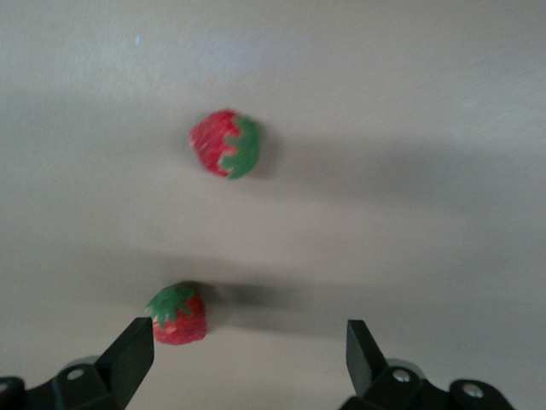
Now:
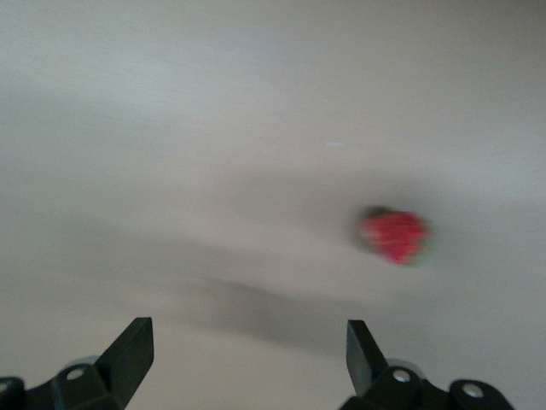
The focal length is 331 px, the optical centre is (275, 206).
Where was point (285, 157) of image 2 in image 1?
[72, 71]
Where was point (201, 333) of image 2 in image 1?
[37, 293]
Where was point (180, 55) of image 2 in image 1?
out of view
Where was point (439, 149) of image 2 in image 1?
[252, 35]
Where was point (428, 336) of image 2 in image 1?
[287, 268]
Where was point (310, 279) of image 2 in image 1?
[139, 217]
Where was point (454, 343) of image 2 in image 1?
[319, 274]
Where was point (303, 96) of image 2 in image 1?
out of view
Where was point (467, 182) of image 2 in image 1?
[295, 73]
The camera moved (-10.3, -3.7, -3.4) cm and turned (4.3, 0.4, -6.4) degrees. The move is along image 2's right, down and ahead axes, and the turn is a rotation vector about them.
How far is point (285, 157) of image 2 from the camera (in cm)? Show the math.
Same point in image 1: (72, 71)
Lens distortion: small
Corrected for the turn = (72, 71) rotated by (-4.3, -0.4, 6.4) degrees = (89, 78)
Disparity in x = 89 - 285 = -196 px
Pixels from centre = 89 - 275 = -186 px
Depth = (focal length * move right - pixels from centre * move ahead) / disparity = (331 * (-10.3) - (-186) * (-3.4)) / (-196) = (-3409.3 - 632.4) / (-196) = -4041.7 / (-196) = 20.6 cm
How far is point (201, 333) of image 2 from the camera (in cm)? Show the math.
Same point in image 1: (37, 293)
Lens distortion: small
Corrected for the turn = (37, 293) rotated by (-4.3, -0.4, 6.4) degrees = (19, 292)
Disparity in x = 19 - 201 = -182 px
Pixels from centre = 19 - 275 = -256 px
Depth = (focal length * move right - pixels from centre * move ahead) / disparity = (331 * (-10.3) - (-256) * (-3.4)) / (-182) = (-3409.3 - 870.4) / (-182) = -4279.7 / (-182) = 23.5 cm
